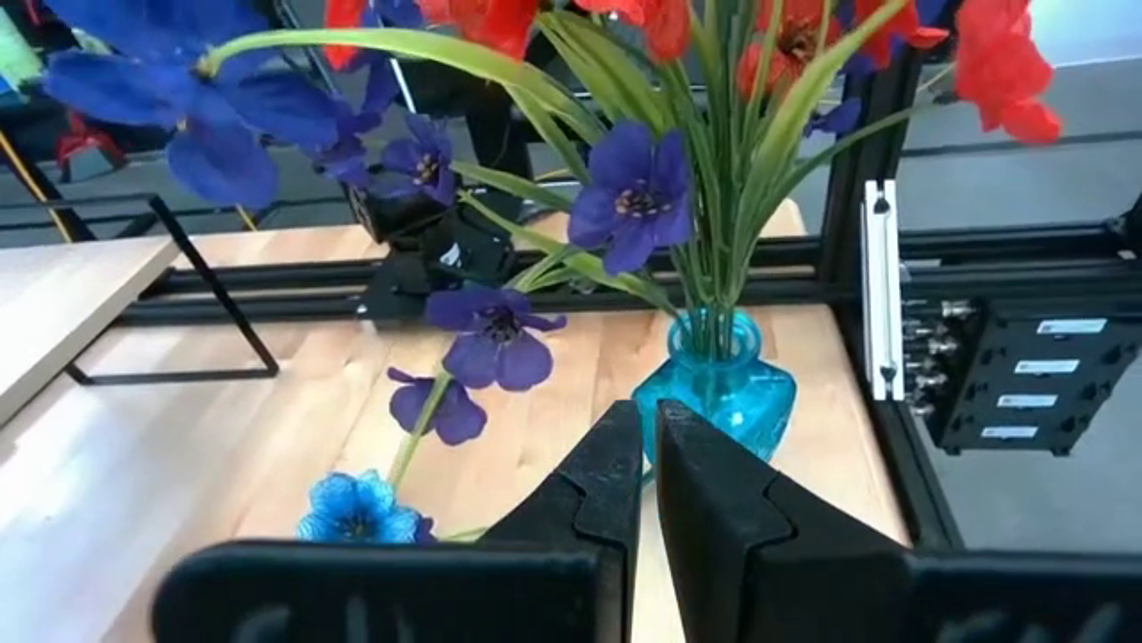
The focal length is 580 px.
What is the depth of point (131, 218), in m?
2.738
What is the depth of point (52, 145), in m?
3.299
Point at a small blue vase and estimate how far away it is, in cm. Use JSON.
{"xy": [739, 392], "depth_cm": 29.0}
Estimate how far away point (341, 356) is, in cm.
51.7
